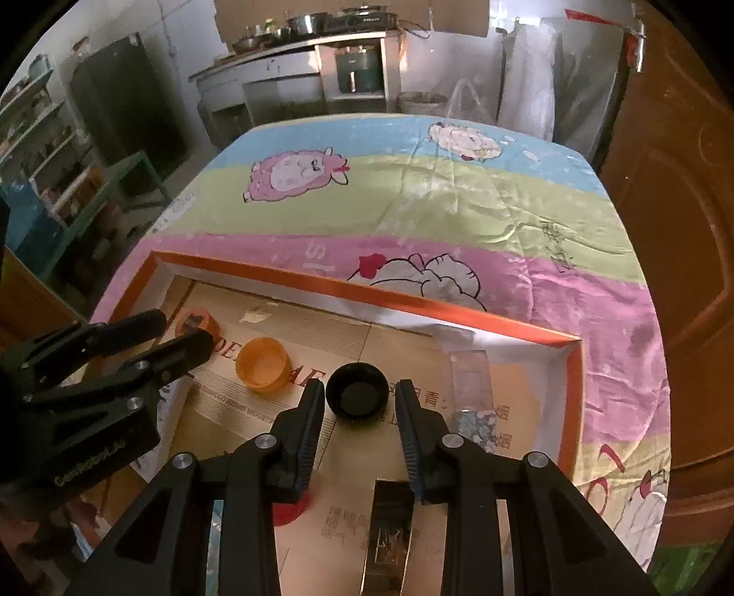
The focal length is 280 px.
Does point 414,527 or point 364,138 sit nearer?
point 414,527

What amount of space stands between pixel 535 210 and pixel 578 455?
8.01 inches

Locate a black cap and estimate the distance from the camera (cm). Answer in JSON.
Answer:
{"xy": [358, 390], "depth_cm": 13.4}

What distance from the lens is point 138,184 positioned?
63.51 inches

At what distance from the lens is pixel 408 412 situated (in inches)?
3.71

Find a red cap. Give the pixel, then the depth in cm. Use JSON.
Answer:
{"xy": [291, 509], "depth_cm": 10.4}

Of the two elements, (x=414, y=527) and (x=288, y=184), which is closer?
(x=414, y=527)

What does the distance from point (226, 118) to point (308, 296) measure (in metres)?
1.935

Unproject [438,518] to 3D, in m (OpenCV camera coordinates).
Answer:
(0.036, 0.095, 0.103)

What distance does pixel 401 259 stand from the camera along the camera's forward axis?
18.4cm

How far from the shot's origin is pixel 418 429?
0.276 ft

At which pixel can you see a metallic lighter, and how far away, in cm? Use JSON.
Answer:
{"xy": [388, 532], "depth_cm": 8.8}

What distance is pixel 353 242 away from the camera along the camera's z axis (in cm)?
19.8

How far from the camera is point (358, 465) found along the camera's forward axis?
0.121m

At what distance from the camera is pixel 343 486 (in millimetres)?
116

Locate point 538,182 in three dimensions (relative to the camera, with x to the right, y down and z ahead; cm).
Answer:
(18.0, -13.4, 22.6)

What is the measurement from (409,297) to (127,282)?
0.916 ft

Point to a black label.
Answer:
(195, 322)

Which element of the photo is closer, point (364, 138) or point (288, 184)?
point (288, 184)

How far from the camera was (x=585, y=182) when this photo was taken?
229 millimetres

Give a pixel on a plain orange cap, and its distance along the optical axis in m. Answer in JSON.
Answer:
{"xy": [263, 363], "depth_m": 0.151}

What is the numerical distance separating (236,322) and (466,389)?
14.2 cm

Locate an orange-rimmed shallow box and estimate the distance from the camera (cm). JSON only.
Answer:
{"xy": [367, 292], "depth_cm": 13.9}
